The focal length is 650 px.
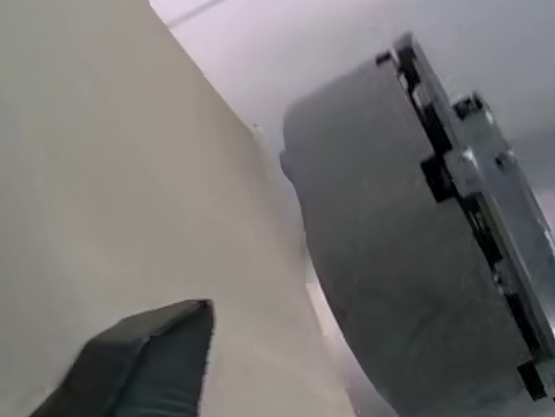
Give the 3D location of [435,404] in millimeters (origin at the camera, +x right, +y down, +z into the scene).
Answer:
(26, 32, 101)

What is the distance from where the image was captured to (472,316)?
9.8cm

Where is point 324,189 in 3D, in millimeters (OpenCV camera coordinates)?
(8, -3, 106)

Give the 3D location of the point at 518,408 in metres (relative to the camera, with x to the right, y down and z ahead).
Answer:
(0.040, 0.033, 0.101)

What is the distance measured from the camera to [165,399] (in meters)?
0.080

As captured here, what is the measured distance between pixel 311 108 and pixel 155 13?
643 mm

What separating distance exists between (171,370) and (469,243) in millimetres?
49

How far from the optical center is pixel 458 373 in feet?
0.326

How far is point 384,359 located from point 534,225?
3.2 cm

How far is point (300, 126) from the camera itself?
11.5 centimetres

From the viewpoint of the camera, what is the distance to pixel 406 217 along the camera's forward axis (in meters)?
0.101

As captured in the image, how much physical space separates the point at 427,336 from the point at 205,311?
1.37 inches

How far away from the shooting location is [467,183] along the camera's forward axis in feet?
0.327

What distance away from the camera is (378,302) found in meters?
0.100

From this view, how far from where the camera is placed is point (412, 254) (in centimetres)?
10.0

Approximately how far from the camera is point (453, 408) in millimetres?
101
